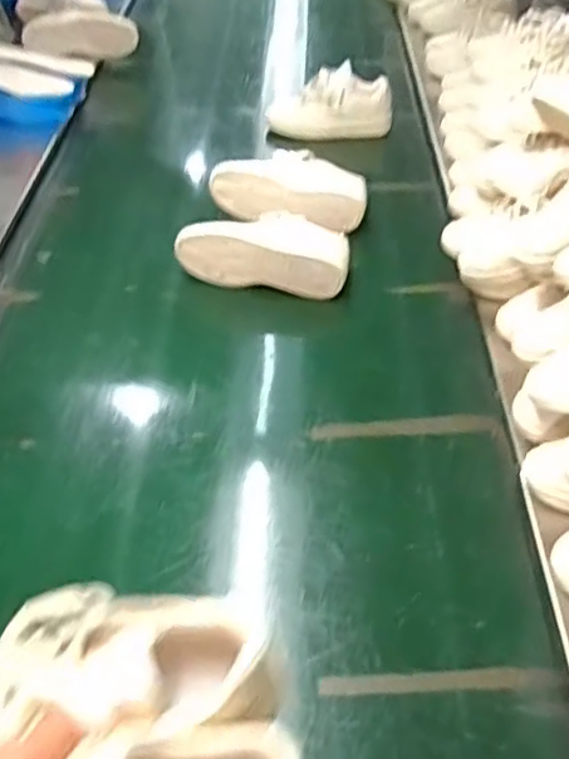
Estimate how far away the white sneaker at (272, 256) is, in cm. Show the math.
Opposite edges: (175, 239), (349, 263)
Actual size across the view ≈ 28.4 cm
Size in the image = √((349 − 175)² + (263 − 239)²) = 176 px
Focal length ≈ 750 px
Depth = focal length × actual size / size in the image = 750 × 28.4 / 176 = 121.0 cm
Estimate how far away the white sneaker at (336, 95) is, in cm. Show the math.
Opposite edges: (267, 110), (392, 103)
Actual size across the view ≈ 26.2 cm
Size in the image = √((392 − 267)² + (110 − 103)²) = 125 px
Depth = focal length × actual size / size in the image = 750 × 26.2 / 125 = 157.2 cm
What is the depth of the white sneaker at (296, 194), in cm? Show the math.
Opposite edges: (208, 176), (367, 198)
Actual size across the view ≈ 28.5 cm
Size in the image = √((367 − 208)² + (198 − 176)²) = 161 px
Depth = focal length × actual size / size in the image = 750 × 28.5 / 161 = 132.8 cm
